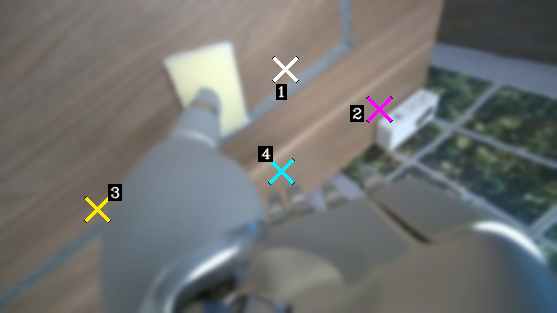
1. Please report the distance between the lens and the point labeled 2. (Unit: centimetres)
Maybe 44.4 cm.
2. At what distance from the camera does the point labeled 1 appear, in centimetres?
Roughly 28.2 cm from the viewpoint.
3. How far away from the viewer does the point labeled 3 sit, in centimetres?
Looks like 26.4 cm.
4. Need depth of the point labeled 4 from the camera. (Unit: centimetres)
The depth is 39.9 cm.
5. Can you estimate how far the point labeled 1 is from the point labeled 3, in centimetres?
My estimate is 31.7 cm.
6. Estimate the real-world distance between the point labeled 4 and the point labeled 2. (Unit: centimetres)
Close to 26.5 cm.
